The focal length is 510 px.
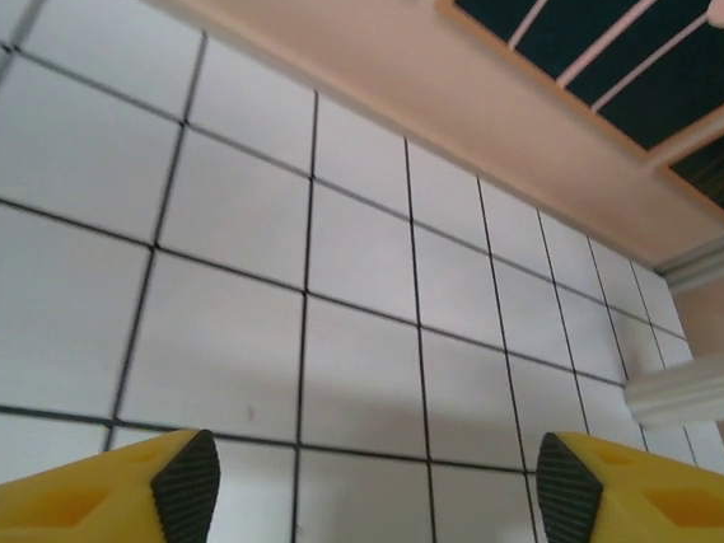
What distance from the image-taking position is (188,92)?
0.356 meters

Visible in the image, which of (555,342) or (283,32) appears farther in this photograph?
(555,342)

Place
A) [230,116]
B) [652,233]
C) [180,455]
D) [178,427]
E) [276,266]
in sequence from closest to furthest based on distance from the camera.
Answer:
[180,455]
[178,427]
[276,266]
[230,116]
[652,233]

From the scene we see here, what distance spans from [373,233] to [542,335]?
0.204 m

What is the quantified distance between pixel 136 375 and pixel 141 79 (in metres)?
0.201

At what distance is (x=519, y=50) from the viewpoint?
451 mm

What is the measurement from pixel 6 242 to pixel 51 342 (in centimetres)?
5.6

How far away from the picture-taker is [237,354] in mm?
292

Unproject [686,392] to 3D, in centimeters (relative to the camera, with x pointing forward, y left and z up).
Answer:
(47.3, -31.2, -11.6)

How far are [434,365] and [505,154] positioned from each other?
29.1 cm

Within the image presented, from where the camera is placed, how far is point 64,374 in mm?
237

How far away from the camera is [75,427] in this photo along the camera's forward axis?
0.231 m

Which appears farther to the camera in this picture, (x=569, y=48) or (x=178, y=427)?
(x=569, y=48)

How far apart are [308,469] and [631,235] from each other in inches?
23.75

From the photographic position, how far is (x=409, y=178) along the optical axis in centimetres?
46.5

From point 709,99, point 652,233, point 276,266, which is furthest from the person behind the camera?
point 652,233

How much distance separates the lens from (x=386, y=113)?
19.23 inches

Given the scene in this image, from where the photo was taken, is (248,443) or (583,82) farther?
(583,82)

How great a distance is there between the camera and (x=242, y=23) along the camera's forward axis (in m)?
0.416

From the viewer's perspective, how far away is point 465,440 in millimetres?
366

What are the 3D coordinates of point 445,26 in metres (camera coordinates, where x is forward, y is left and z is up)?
(0.429, -0.072, 0.211)

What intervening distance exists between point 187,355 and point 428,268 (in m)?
0.217

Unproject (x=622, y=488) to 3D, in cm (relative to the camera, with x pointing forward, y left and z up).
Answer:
(6.8, -3.6, -3.0)
